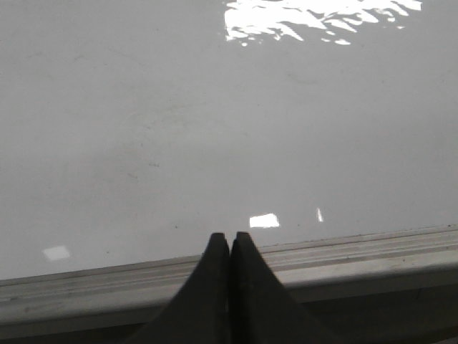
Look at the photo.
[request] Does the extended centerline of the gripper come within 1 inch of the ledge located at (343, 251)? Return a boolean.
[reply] False
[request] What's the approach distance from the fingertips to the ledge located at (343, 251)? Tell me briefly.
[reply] Roughly 2.1 inches ahead of the tips.
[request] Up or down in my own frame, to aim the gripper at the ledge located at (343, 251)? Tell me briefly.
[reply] It's down in the gripper's frame.
